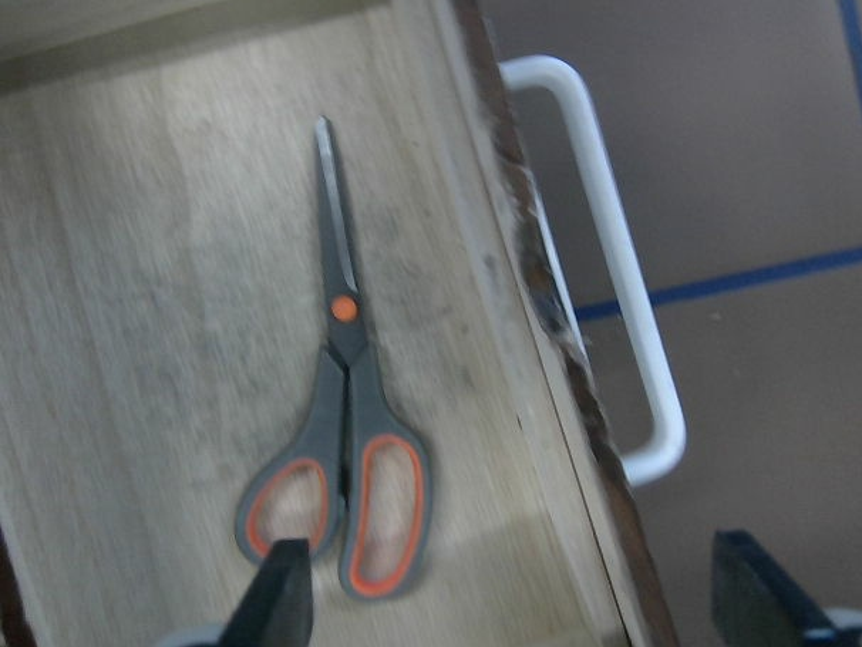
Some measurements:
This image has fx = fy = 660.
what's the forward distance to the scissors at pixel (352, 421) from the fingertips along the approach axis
10.7 centimetres or so.
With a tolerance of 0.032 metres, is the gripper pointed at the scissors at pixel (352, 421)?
no
